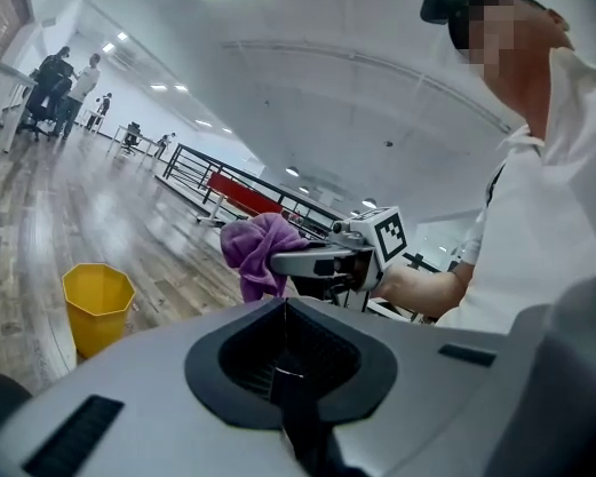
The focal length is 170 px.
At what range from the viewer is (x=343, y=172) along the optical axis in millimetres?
4982

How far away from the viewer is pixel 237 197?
206.9cm

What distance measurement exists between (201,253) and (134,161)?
14.234ft

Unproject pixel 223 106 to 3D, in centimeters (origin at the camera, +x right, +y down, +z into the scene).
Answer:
(-183.7, -327.5, 334.4)

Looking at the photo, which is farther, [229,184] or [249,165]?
[249,165]

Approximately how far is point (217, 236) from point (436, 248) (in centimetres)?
576.4

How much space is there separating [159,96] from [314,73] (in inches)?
203.40

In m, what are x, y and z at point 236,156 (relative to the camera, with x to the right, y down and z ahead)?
(-1.985, -2.645, 4.955)

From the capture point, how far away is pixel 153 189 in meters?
2.283

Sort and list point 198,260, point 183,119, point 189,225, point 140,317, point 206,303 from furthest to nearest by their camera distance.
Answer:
point 183,119, point 189,225, point 198,260, point 206,303, point 140,317

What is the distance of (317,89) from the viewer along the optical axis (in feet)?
9.123

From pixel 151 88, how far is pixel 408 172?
26.353 feet

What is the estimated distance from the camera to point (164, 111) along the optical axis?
3.712 metres

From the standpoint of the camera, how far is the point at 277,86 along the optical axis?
9.818 feet

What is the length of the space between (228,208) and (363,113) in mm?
3326

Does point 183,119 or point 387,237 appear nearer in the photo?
point 387,237

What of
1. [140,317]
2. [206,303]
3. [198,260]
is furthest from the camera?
[198,260]

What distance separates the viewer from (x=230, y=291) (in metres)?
1.249

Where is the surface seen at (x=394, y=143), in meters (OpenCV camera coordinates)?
(2.162, -2.022, 3.228)

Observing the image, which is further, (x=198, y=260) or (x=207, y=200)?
(x=207, y=200)

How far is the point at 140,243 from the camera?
3.359ft

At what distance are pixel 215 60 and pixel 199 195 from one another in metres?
2.982

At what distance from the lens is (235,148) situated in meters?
4.943
